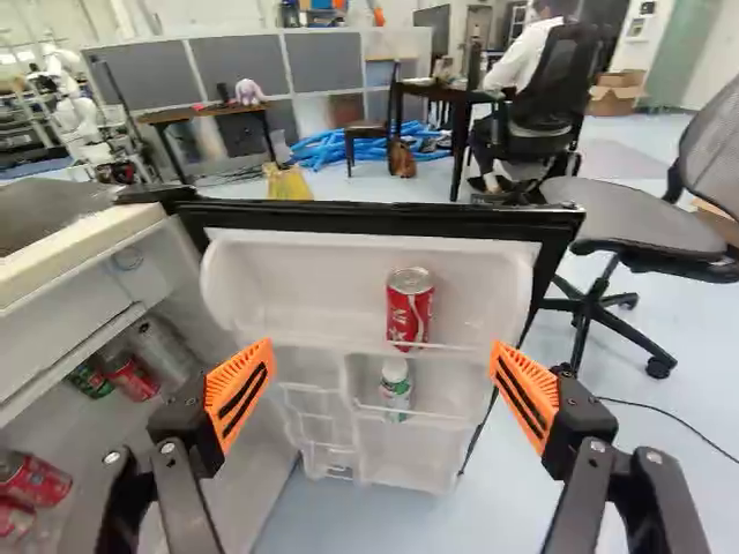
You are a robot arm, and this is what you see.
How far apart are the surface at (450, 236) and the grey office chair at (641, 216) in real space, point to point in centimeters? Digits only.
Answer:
88.8
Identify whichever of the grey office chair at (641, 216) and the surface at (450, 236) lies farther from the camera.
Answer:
grey office chair at (641, 216)
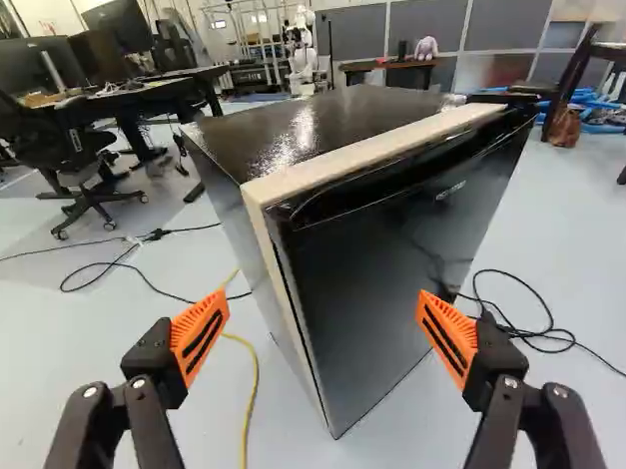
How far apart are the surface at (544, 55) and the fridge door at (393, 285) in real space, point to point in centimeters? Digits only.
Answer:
388.2
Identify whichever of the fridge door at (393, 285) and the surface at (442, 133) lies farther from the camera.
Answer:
fridge door at (393, 285)
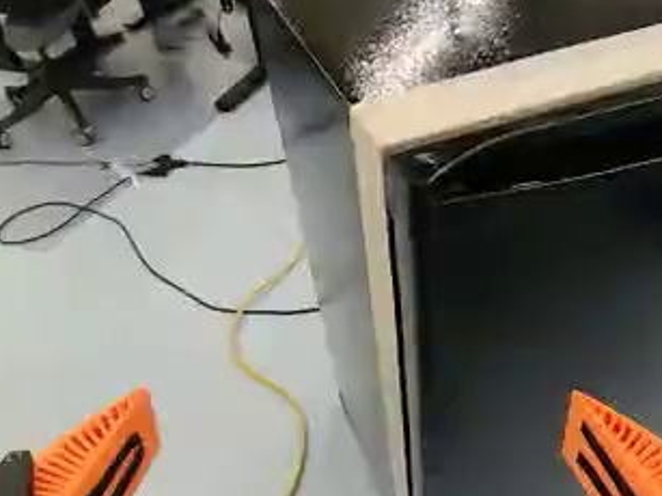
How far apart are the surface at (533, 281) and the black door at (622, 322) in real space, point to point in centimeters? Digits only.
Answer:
10.9
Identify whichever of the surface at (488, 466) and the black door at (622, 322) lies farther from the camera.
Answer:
surface at (488, 466)
